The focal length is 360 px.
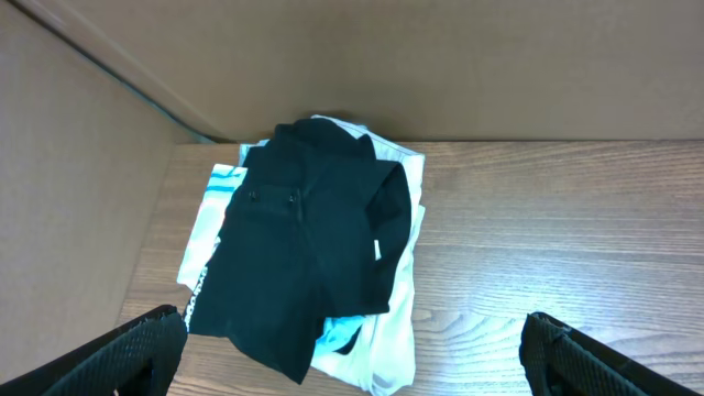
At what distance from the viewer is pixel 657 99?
0.401m

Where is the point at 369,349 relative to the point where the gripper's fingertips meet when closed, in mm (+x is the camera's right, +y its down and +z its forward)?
(20, 145, 328)

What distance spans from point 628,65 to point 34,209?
2.213ft

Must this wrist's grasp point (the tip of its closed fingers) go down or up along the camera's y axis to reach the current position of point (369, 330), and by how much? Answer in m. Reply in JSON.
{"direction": "down", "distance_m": 0.124}

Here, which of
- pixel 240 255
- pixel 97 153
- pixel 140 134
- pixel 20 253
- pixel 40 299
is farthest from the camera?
pixel 140 134

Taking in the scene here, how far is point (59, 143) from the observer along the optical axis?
445 millimetres

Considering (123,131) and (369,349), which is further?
(123,131)

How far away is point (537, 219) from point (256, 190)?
14.61 inches

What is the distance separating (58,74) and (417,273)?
520 millimetres

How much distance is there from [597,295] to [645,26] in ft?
0.988

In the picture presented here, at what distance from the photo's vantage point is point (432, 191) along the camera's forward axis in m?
0.530

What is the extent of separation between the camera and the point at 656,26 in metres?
0.303

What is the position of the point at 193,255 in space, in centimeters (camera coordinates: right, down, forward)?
(-18.8, 6.7, 41.9)

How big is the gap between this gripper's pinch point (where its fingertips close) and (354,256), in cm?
24.5

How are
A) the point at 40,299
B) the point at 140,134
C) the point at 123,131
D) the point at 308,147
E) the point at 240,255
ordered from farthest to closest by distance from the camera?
the point at 140,134 → the point at 123,131 → the point at 40,299 → the point at 308,147 → the point at 240,255

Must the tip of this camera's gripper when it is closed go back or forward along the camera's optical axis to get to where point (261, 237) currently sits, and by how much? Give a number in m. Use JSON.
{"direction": "forward", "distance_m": 0.247}

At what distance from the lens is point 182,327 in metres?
0.097

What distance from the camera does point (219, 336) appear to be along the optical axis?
0.341 meters

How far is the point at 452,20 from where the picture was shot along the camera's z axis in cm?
32.0

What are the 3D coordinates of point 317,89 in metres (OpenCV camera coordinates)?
(-0.046, -0.141, 0.459)

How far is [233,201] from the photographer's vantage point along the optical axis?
1.215ft

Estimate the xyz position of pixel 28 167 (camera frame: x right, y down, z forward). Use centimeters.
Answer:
(-37.7, -3.6, 41.1)

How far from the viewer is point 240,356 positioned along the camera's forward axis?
0.491 metres

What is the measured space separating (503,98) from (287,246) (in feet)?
1.013

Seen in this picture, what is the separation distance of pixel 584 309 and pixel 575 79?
0.892 feet

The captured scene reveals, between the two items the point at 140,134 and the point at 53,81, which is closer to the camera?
the point at 53,81
